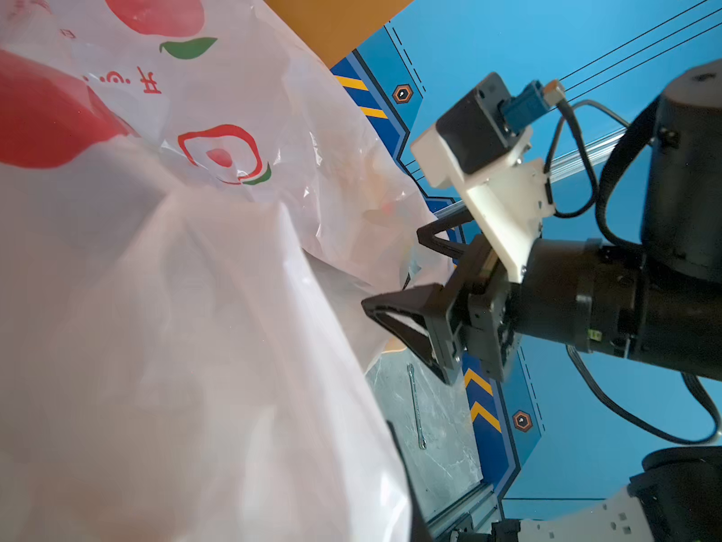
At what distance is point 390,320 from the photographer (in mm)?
220

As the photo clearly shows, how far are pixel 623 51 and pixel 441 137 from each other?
2.607 ft

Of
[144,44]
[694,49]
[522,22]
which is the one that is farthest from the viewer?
[694,49]

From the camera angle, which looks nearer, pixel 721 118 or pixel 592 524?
pixel 721 118

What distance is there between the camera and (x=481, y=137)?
13.8 cm

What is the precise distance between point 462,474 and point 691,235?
653 millimetres

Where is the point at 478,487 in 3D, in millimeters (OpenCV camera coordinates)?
(264, 450, 669)

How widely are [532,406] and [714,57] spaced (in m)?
0.853

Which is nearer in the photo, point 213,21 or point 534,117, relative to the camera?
point 534,117

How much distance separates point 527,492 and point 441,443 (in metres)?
0.324

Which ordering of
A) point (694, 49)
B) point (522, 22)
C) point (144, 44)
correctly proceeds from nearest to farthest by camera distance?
point (144, 44), point (522, 22), point (694, 49)

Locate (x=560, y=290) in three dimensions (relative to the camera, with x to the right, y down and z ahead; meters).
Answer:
(0.108, 0.010, 0.158)

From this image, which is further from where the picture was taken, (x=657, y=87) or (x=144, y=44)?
(x=657, y=87)

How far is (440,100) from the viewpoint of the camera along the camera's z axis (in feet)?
2.241

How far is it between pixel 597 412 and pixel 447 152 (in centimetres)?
80.8

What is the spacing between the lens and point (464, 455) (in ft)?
2.127

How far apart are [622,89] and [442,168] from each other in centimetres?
86.2

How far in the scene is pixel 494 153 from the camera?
5.48 inches

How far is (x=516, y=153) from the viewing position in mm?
143

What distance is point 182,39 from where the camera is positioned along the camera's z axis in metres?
0.179

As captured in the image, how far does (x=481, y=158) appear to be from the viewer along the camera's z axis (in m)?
0.142

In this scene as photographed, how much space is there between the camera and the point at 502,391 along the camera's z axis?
79.6cm

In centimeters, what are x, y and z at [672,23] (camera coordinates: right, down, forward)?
(62.9, -46.6, 56.4)
